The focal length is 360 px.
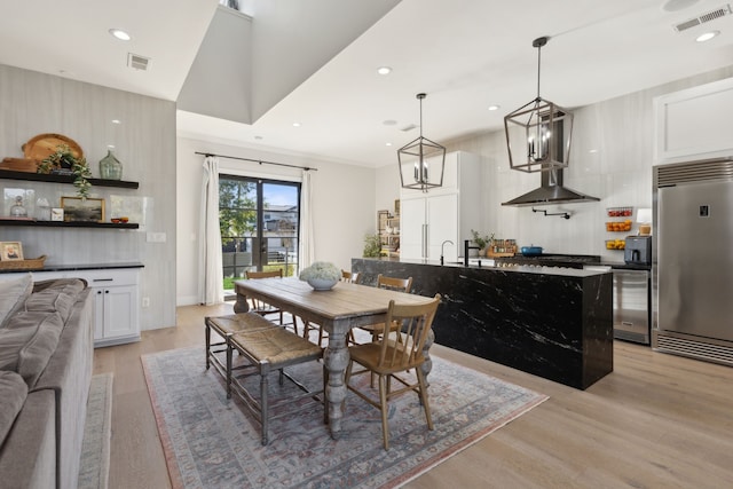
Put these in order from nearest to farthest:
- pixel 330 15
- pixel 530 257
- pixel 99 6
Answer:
pixel 99 6 < pixel 330 15 < pixel 530 257

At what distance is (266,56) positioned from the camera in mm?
4715

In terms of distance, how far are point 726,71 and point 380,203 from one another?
565cm

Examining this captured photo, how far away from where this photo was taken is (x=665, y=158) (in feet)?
11.9

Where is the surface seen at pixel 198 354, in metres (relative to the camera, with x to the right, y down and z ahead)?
(-1.61, 1.06, 3.47)

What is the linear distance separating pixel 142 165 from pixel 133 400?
2.85 meters

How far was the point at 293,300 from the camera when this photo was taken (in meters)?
2.46

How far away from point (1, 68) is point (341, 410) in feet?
15.1

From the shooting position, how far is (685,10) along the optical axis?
275 cm

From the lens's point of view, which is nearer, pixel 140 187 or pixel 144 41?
pixel 144 41

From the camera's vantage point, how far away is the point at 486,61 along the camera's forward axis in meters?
3.47

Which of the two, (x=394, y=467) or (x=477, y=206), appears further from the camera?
(x=477, y=206)

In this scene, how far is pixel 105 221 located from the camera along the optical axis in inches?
158

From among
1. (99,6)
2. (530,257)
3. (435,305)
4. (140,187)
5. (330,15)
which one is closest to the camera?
(435,305)

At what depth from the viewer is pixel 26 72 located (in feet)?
12.0

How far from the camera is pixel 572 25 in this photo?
2.88m

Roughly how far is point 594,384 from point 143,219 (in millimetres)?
4894

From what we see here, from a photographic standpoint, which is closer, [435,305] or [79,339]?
[79,339]

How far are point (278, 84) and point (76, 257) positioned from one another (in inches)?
119

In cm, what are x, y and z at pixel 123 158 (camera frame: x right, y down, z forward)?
(-280, -99, 416)

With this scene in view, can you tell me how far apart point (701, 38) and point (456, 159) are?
9.82 feet

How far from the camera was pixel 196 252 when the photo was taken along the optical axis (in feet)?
19.9

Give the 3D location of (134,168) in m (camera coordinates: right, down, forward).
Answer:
(-2.72, -0.89, 4.23)
